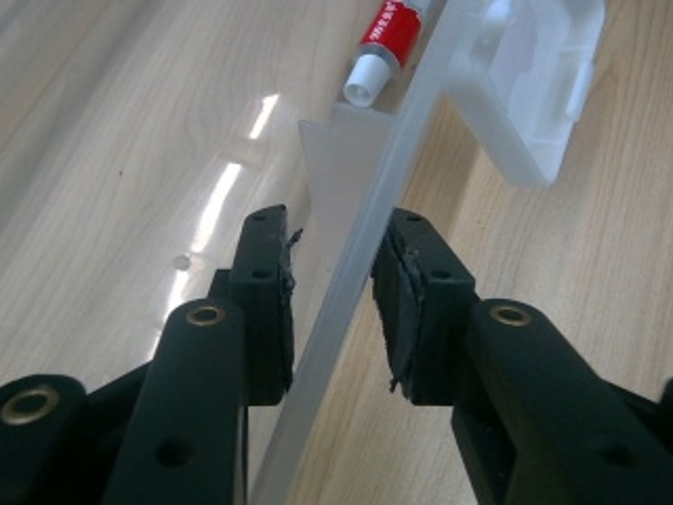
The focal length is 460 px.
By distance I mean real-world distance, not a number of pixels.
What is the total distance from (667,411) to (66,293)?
0.186 meters

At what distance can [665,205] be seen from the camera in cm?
18.3

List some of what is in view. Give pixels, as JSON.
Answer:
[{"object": "clear wall", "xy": [360, 240]}]

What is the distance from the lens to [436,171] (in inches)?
7.45

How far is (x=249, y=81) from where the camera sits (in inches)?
8.13

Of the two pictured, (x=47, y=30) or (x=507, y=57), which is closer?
(x=507, y=57)

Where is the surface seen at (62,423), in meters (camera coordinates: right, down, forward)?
(-0.034, 0.021, 0.053)

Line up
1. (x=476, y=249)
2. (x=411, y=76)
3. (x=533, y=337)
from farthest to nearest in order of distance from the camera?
1. (x=411, y=76)
2. (x=476, y=249)
3. (x=533, y=337)

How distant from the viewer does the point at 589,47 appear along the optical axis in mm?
145

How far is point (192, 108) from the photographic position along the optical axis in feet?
0.662

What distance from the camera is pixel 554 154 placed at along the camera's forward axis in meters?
0.133

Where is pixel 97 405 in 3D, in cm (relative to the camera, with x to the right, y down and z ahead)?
(-3.4, 2.2, 6.3)

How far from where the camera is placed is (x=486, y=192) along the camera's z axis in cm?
18.6

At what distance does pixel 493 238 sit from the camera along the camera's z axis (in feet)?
0.587

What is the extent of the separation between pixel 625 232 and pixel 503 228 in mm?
44

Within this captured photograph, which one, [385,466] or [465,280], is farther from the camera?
[385,466]

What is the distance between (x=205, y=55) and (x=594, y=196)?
17.9 cm

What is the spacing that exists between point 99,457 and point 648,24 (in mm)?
264
